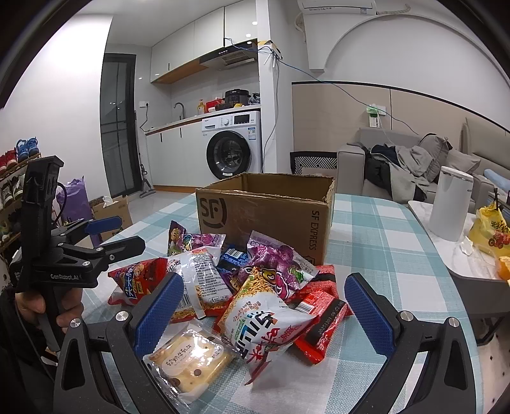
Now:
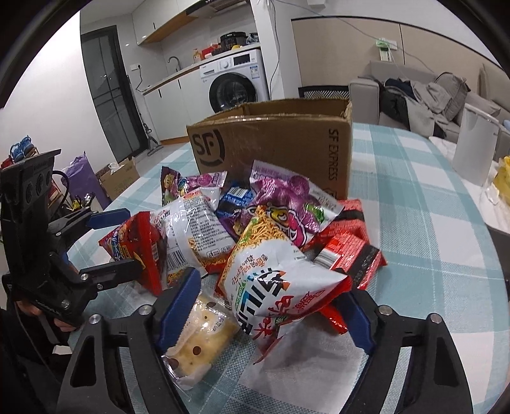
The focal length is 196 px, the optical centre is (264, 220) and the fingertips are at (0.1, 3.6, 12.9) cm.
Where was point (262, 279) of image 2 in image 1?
[257, 317]
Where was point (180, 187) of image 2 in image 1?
[185, 241]
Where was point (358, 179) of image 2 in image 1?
[334, 247]
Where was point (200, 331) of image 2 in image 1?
[201, 358]
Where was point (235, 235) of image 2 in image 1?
[232, 287]
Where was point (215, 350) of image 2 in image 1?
[213, 373]
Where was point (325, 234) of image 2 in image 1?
[303, 291]
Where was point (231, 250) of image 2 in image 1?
[230, 298]
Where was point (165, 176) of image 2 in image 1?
[172, 229]
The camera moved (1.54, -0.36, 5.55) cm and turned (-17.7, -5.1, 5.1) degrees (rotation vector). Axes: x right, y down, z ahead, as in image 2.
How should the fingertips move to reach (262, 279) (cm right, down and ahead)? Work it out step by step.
In image 1: (257, 317)
Lens distortion: too large to triangulate
Estimated depth ≈ 10.9 cm
Right of the camera = (x - centre x) * depth / focal length = (262 - 264) * 10.9 / 196 = -0.1 cm
Down from the camera = (y - centre y) * depth / focal length = (279 - 220) * 10.9 / 196 = 3.3 cm
From the fingertips = (right, down, depth) - fingertips = (-0.1, 3.3, 10.9) - (0.1, 3.6, 12.9) = (-0.2, -0.3, -2.0) cm
Is that point where the fingertips would close? yes
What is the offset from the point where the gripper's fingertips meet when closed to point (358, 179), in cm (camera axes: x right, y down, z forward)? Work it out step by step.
In image 1: (334, 247)
Lens distortion: too large to triangulate
Estimated depth ≈ 28.7 cm
Right of the camera ≈ 15.2 cm
Down from the camera ≈ -6.6 cm
From the fingertips = (right, down, depth) - fingertips = (15.2, -6.6, 28.7) - (0.1, 3.6, 12.9) = (15.1, -10.2, 15.8) cm
Is that point where the fingertips would close? no
